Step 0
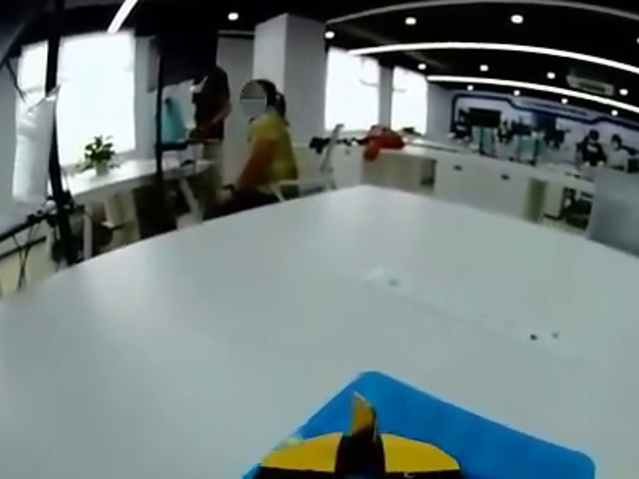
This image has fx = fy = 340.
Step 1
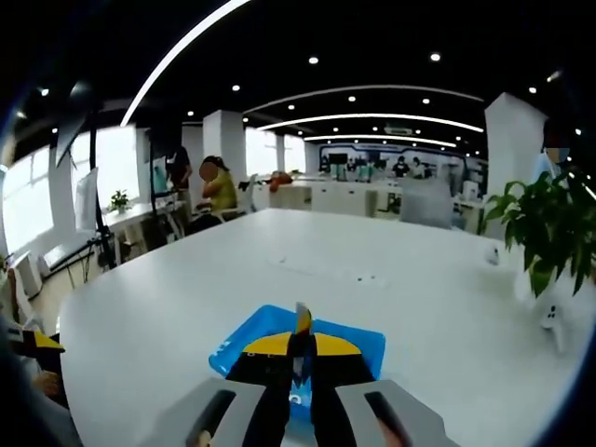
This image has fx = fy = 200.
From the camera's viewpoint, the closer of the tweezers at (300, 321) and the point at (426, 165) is the tweezers at (300, 321).
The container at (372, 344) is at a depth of 20.1 cm.
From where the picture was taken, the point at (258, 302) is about 34.7 cm away.
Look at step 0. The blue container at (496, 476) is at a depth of 15.0 cm.
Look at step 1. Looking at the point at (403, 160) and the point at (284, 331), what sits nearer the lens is the point at (284, 331).
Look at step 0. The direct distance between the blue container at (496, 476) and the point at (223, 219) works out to 71.0 cm.
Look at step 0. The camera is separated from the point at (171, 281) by 45.5 cm.
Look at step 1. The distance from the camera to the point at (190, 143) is 387.9 cm.
